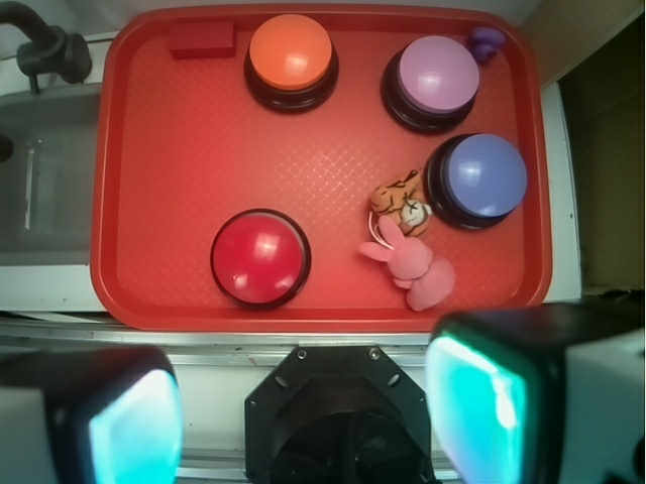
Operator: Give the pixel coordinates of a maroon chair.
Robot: This photo doesn't show any maroon chair.
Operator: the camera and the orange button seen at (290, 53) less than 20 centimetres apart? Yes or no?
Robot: No.
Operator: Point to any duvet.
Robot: This photo doesn't show any duvet.
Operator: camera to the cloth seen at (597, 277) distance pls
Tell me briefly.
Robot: I can't tell, because I don't see any cloth.
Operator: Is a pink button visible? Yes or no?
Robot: Yes.
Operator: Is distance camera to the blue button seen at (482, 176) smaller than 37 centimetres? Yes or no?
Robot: Yes.
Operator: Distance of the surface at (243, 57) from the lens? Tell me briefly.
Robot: 30.8 centimetres.
